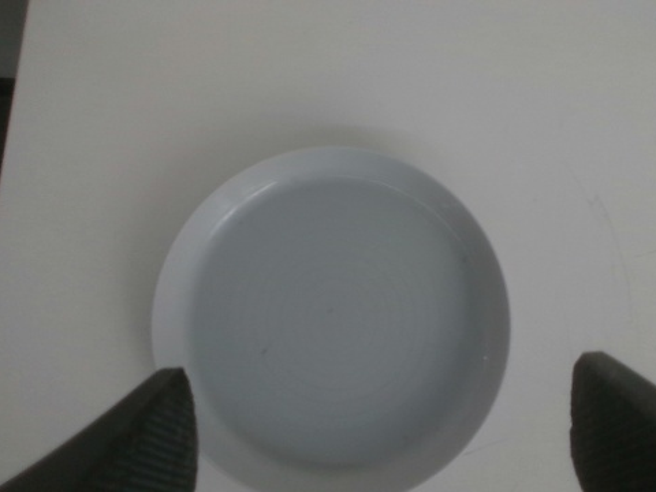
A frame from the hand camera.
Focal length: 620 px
Depth-wise, of the point at (257, 340) and the point at (100, 472), the nearer is the point at (100, 472).
Depth-wise, of the point at (600, 427) and the point at (570, 215), the nearer is the point at (600, 427).
From the look of it, the grey bowl seen at (332, 317) is 32.7 cm from the camera.
Measured from the camera, the point at (617, 107) is 35.4 cm away.
The camera's distance to the point at (110, 100) comes out to 36.4 cm.
Looking through the camera, the point at (49, 111) is about 36.5 cm away.
